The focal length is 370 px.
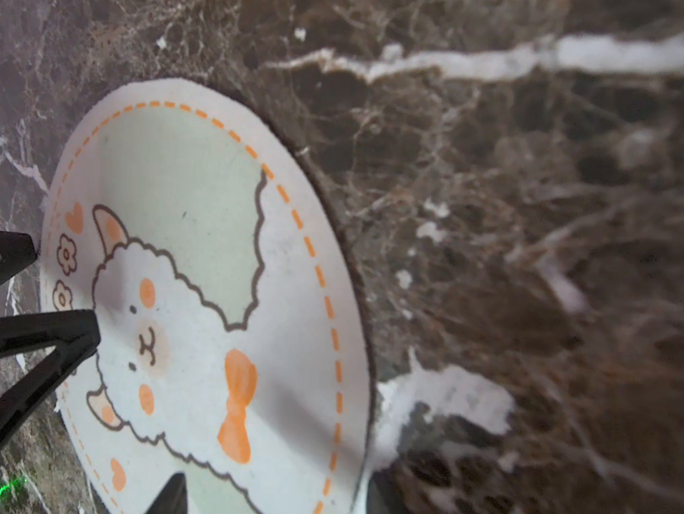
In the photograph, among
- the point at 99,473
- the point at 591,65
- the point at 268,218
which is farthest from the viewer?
the point at 99,473

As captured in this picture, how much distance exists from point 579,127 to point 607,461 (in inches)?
2.33

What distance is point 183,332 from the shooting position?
0.408 feet

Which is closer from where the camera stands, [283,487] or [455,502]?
[455,502]

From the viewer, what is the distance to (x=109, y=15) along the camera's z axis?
0.416 feet

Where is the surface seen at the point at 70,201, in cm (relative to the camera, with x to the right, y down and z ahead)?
(-12.2, -2.3, 14.6)

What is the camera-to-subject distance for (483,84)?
3.24 inches

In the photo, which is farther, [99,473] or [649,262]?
[99,473]

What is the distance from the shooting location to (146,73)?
12.2 centimetres

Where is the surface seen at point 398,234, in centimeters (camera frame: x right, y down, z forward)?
(1.3, -0.5, 9.3)

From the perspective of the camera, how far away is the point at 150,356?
0.134 metres

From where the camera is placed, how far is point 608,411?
8.1 centimetres

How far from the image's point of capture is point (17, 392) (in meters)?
0.111

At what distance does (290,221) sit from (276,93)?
34 millimetres

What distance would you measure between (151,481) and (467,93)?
0.551 ft

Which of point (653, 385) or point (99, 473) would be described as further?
point (99, 473)

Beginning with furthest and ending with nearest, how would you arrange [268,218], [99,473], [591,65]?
[99,473] → [268,218] → [591,65]

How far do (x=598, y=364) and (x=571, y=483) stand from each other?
0.078 feet

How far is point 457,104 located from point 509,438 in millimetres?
68

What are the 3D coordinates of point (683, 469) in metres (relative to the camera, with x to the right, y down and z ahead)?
(0.058, 0.034, 0.078)

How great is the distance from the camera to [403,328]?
0.313 feet

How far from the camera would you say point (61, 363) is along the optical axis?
120mm

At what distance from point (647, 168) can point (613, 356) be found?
0.105 ft
